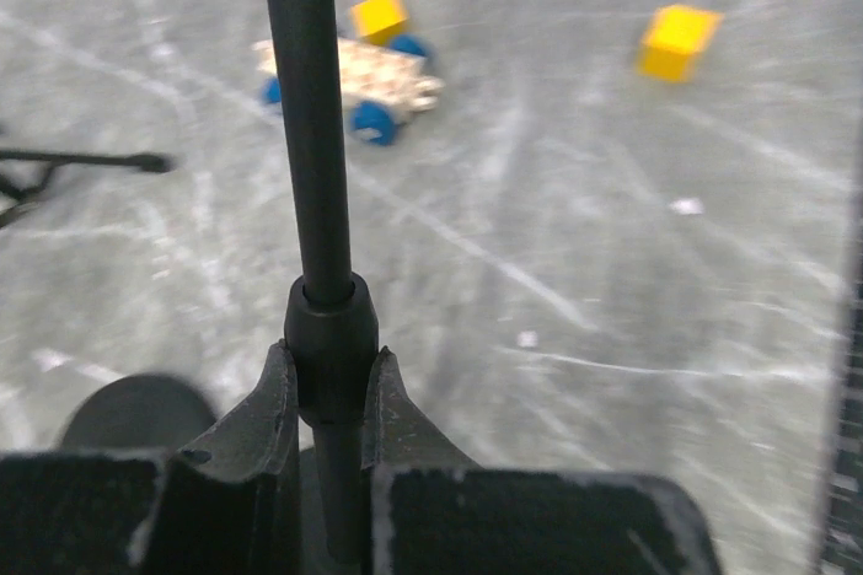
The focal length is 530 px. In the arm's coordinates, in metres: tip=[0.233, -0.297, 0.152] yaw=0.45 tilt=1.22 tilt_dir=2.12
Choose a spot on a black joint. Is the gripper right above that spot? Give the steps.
Black joint: at (328, 331)
Going straight down, the gripper lands at: (347, 360)
Gap right in the picture ~ 0.004 m
Gap up in the picture ~ 0.000 m
Picture right, in the arm's axes = (cos(yaw), sin(yaw)) = (cos(0.45), sin(0.45)) = (0.900, 0.435)
Picture up, in the arm's axes = (-sin(yaw), cos(yaw)) = (-0.435, 0.900)
Move = gap right * picture right + gap up * picture up = 0.004 * (0.900, 0.435) + 0.000 * (-0.435, 0.900) = (0.004, 0.002) m
Target = tip + move = (0.233, -0.297) + (0.004, 0.002) = (0.237, -0.295) m
Distance to move = sqrt(0.004**2 + 0.002**2) = 0.004 m
Lined up (within 0.02 m)? 0.004 < 0.02, so yes
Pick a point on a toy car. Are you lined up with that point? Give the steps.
Toy car: at (386, 86)
Going straight down, the gripper lands at: (347, 360)
Gap right in the picture ~ -0.012 m (as if seen from straight overhead; perspective puts the point's pixel right of the landing spot)
Gap up in the picture ~ 0.177 m
Picture right, in the arm's axes = (cos(yaw), sin(yaw)) = (cos(0.45), sin(0.45)) = (0.900, 0.435)
Picture up, in the arm's axes = (-sin(yaw), cos(yaw)) = (-0.435, 0.900)
Move = gap right * picture right + gap up * picture up = -0.012 * (0.900, 0.435) + 0.177 * (-0.435, 0.900) = (-0.088, 0.154) m
Target = tip + move = (0.233, -0.297) + (-0.088, 0.154) = (0.145, -0.143) m
Distance to move = sqrt((-0.088)**2 + 0.154**2) = 0.177 m
Lined up (within 0.02 m)? 0.177 >= 0.02, so no
